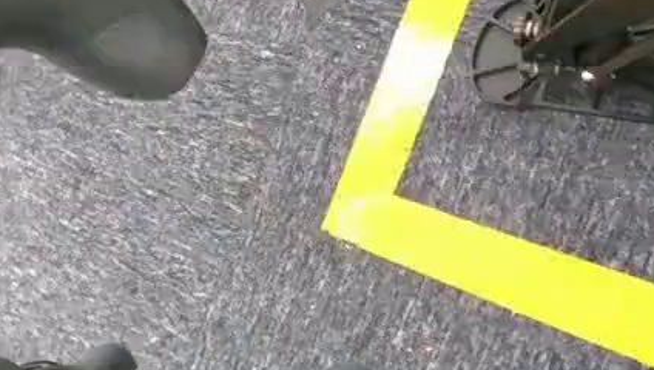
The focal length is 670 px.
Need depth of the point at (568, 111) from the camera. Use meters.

approximately 0.581 m

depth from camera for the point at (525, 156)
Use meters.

approximately 0.595 m

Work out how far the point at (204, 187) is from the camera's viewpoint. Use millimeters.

approximately 723 mm

